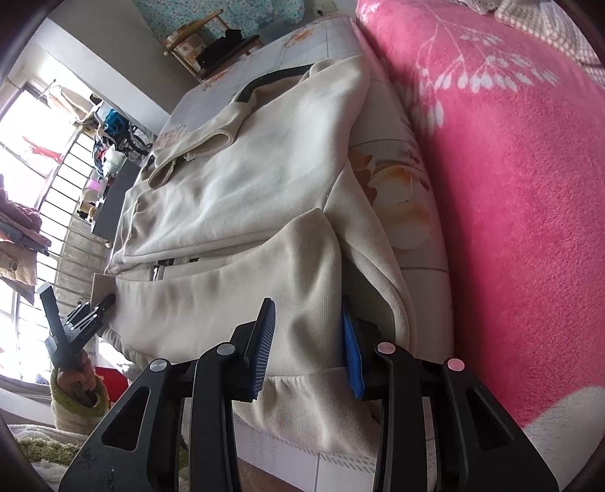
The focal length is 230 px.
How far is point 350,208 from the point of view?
0.404ft

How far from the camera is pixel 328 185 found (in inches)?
5.14

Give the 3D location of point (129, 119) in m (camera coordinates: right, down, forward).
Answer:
(-1.496, -1.080, 1.277)

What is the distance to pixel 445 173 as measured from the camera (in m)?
0.138

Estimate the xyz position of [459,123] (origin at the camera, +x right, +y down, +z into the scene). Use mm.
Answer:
(109, -90, 124)

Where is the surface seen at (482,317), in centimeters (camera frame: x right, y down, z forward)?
(9.1, 3.6, 9.3)

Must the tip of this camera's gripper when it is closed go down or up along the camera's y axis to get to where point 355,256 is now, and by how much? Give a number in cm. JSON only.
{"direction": "up", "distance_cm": 3.2}

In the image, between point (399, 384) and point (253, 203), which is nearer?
point (399, 384)

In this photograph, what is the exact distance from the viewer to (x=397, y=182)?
139mm

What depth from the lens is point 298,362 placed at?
10.1 cm

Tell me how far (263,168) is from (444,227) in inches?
5.88

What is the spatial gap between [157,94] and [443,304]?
1.946 m

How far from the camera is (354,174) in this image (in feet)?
0.492

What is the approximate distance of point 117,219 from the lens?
1175 mm

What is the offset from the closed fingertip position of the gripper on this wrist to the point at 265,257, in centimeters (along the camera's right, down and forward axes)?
(-3.0, -3.1, 2.1)

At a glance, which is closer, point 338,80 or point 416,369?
point 416,369

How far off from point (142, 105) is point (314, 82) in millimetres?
1788

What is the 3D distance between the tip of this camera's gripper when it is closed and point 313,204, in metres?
0.063

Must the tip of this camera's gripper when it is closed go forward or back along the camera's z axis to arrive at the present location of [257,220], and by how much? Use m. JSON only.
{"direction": "forward", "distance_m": 0.026}

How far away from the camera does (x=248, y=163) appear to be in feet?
0.669

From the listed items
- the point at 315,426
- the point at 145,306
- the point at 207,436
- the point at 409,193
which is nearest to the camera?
the point at 207,436

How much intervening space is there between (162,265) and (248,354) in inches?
8.95

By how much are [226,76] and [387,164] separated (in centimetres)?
56.5

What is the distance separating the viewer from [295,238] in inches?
4.94

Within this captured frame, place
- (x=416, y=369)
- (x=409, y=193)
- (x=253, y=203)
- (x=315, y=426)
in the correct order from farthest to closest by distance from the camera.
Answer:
(x=253, y=203) > (x=409, y=193) > (x=315, y=426) > (x=416, y=369)

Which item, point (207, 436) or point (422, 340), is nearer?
point (207, 436)

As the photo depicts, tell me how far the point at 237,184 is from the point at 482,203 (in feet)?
0.623
